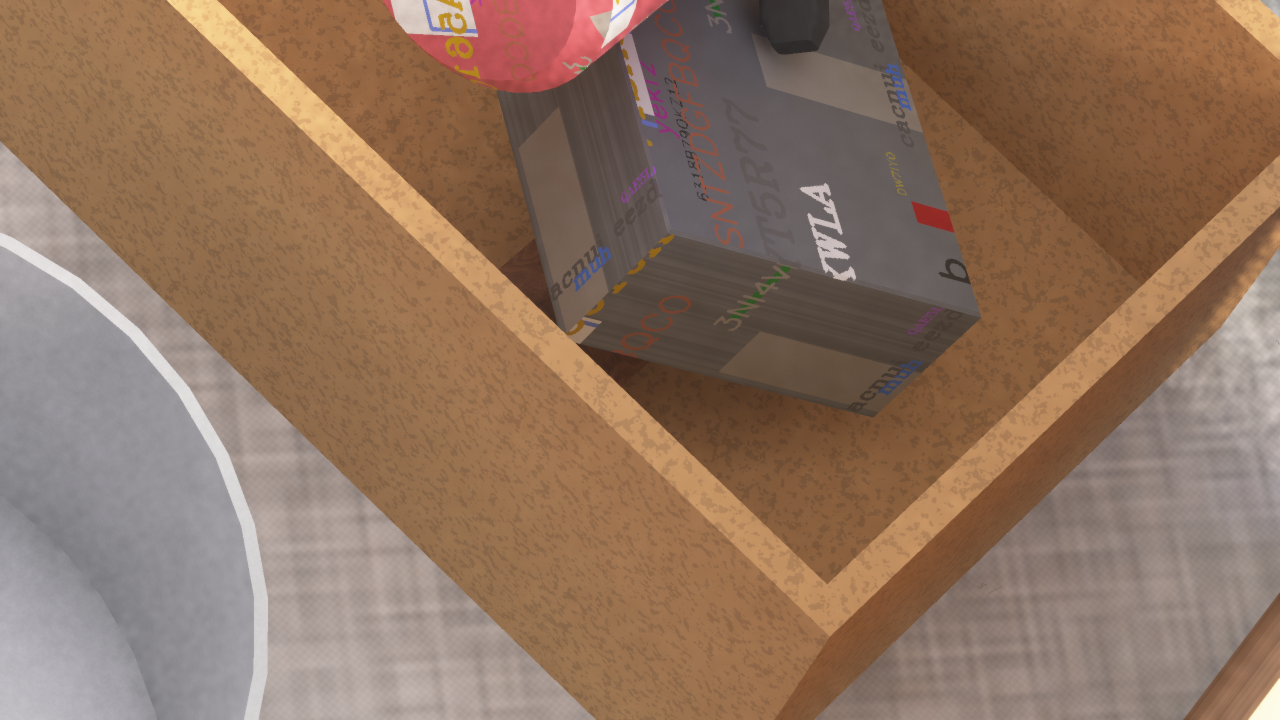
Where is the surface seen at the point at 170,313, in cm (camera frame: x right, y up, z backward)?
(-11.4, 1.1, -132.5)

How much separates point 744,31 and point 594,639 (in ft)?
0.502

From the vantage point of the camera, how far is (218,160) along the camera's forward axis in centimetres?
125.7

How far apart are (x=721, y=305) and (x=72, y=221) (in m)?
0.169

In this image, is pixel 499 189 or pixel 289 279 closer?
pixel 289 279

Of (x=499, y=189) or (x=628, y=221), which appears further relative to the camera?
(x=499, y=189)

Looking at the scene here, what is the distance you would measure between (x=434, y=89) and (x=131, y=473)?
0.174m

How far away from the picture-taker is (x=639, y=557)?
1.234 meters

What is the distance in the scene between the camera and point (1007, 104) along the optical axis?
54.20 inches

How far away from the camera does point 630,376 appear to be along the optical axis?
1318 mm

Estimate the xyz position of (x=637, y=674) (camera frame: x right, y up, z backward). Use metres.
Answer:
(-0.001, -0.074, -1.273)

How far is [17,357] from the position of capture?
1232mm

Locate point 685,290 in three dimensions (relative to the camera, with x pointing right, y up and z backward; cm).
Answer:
(1.1, 1.6, -126.6)

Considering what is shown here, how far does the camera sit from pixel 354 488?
1.316 meters

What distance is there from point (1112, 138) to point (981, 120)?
4.8 centimetres

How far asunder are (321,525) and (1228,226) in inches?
9.05

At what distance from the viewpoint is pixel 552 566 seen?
4.162ft

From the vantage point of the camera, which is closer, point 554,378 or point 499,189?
point 554,378

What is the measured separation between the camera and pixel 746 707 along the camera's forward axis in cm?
124.4

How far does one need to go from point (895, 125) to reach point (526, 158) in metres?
0.095

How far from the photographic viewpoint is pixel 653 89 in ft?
4.183
